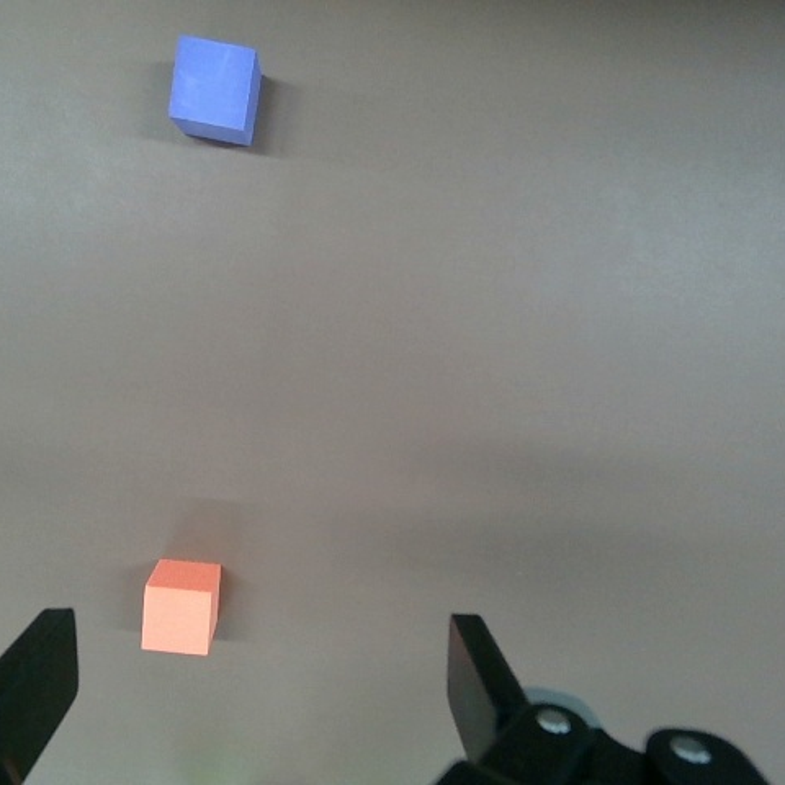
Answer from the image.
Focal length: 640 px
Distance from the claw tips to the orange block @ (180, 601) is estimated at 0.437 m.
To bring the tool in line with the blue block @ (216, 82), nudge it left.
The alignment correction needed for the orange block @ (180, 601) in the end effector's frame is 0.102 m left and 0.172 m down.
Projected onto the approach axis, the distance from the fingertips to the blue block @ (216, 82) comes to 0.354 m.
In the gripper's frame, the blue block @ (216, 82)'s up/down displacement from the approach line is 0.262 m up.
